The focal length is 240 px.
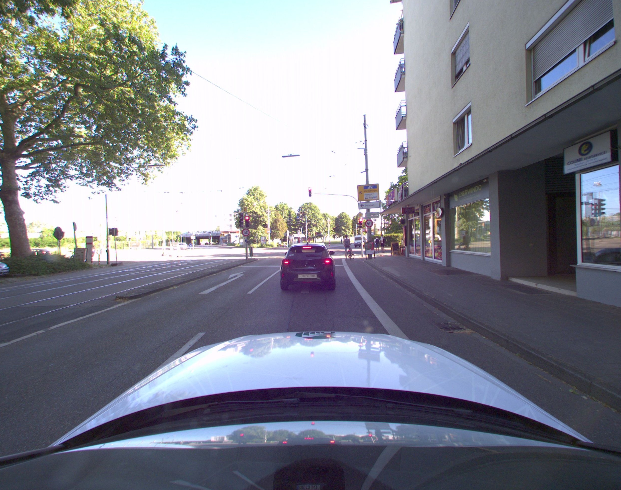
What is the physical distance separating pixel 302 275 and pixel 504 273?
232 inches

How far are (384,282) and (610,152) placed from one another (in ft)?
18.8

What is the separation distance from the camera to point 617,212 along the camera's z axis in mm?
4010

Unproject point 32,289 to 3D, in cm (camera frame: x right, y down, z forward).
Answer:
(-975, 153, 856)

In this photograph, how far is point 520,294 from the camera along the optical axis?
5.41m

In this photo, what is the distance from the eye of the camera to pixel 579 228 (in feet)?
15.9

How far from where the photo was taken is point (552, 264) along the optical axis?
7.09m

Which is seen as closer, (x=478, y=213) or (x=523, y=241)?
(x=523, y=241)

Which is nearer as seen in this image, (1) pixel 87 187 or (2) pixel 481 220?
(2) pixel 481 220

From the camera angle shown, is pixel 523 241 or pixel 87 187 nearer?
pixel 523 241

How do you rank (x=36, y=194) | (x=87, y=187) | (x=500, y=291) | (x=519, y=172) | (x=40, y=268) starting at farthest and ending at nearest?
(x=87, y=187), (x=36, y=194), (x=40, y=268), (x=519, y=172), (x=500, y=291)

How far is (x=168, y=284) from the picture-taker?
26.4ft

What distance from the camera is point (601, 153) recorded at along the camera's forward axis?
4.21 meters

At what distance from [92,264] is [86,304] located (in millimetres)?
15493

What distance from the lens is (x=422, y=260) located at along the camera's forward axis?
13.4 metres

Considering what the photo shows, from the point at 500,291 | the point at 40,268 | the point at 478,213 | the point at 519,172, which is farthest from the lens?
the point at 40,268

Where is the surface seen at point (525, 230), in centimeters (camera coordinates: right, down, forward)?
(622, -41, 693)

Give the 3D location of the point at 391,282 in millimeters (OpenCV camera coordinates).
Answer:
(2778, 1274, 8273)

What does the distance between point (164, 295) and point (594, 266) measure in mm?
9910

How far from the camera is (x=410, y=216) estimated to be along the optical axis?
16141 millimetres

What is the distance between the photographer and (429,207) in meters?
12.6

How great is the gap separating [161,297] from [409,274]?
319 inches

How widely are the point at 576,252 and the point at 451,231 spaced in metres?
5.59
